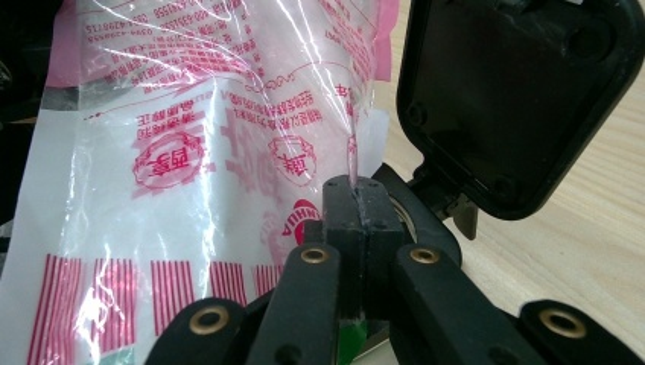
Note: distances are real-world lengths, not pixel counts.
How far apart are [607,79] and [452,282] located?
5.8 centimetres

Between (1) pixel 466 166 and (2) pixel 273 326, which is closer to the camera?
(2) pixel 273 326

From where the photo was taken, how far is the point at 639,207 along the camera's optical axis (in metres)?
0.194

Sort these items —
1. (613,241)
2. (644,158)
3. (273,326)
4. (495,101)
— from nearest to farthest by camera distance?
1. (273,326)
2. (495,101)
3. (613,241)
4. (644,158)

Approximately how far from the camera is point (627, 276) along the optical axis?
0.572 feet

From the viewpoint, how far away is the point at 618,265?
17.8 centimetres

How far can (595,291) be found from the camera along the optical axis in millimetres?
173

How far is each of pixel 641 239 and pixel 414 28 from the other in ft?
0.589

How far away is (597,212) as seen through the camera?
0.650ft

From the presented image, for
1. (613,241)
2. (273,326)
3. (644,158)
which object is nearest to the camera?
(273,326)

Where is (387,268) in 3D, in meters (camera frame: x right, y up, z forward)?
(0.015, -0.020, 0.077)

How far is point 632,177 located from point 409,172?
5.34 inches

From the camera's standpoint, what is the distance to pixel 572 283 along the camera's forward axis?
0.178 m

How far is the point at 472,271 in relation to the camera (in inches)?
7.66

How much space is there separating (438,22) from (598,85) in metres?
0.056

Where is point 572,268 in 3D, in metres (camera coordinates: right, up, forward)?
(0.139, -0.048, 0.182)

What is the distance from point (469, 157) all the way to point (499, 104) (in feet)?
0.082

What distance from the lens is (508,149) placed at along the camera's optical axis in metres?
0.104

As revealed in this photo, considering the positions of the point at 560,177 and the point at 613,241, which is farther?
the point at 613,241

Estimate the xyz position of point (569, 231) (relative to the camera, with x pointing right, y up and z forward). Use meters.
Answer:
(0.147, -0.030, 0.195)

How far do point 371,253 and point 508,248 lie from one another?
158 millimetres

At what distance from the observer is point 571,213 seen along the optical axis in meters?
0.201

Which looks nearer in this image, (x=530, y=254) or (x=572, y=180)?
(x=530, y=254)
